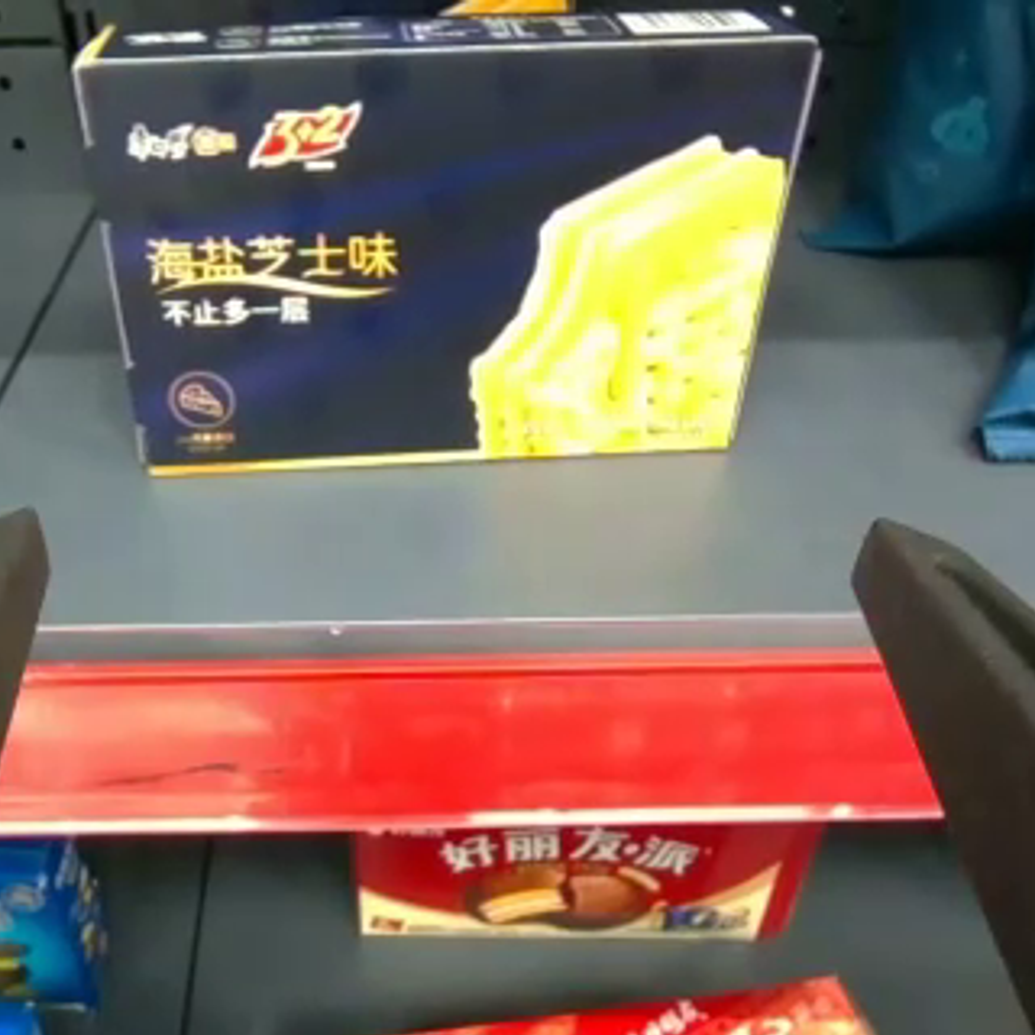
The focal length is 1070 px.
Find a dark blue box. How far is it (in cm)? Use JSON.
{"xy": [454, 244], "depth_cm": 27.5}
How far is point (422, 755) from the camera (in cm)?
24.8
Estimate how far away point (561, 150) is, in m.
0.27
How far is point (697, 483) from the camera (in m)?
0.29
